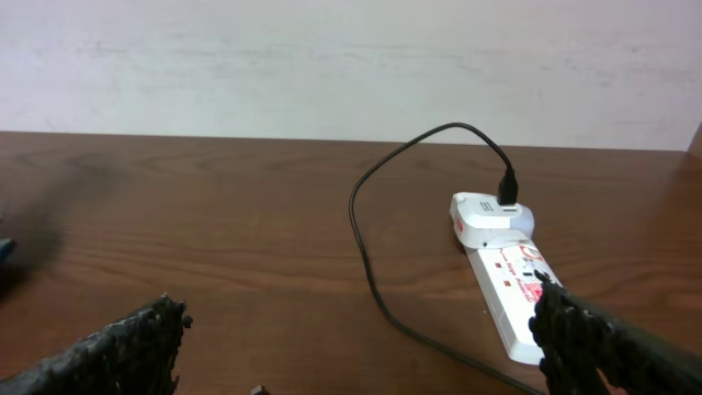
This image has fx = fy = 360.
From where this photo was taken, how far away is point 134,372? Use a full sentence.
The scene depth at point 134,372 is 7.4 centimeters.
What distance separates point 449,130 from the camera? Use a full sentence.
Seen from the camera, point 449,130 lies at a depth of 59.2 centimeters.
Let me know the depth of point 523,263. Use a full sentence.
From the viewpoint of this photo, point 523,263 is 31.5 centimeters away.
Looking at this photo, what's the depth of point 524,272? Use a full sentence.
The distance between the camera and point 524,272 comes out to 30.7 centimeters.
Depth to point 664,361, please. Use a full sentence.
Point 664,361 is at a depth of 5.9 centimeters.
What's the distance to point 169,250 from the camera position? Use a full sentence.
The estimated depth of point 169,250 from the camera is 36.4 centimeters.
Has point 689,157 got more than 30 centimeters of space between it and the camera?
yes
